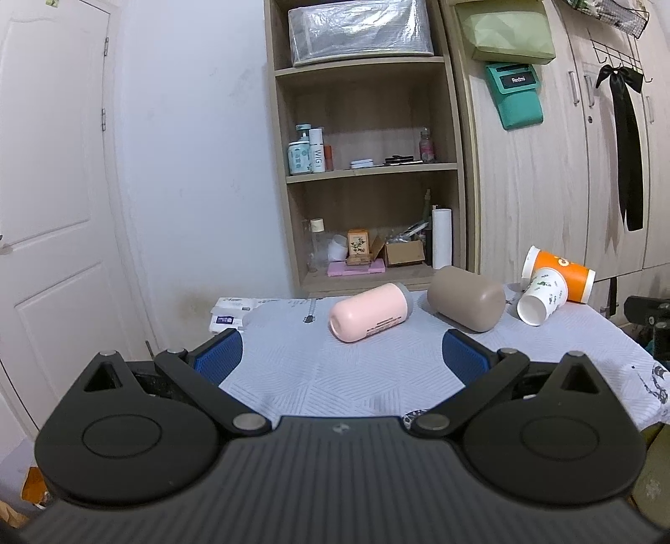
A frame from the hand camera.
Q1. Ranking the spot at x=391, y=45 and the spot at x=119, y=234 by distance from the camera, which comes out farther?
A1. the spot at x=119, y=234

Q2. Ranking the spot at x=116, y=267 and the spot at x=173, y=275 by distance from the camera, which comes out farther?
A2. the spot at x=173, y=275

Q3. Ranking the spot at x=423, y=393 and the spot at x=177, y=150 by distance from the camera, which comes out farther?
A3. the spot at x=177, y=150

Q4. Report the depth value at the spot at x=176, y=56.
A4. roughly 100.6 cm

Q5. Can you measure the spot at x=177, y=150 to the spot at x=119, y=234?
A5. roughly 46.0 cm

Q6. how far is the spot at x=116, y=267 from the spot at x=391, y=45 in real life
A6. roughly 133.4 cm

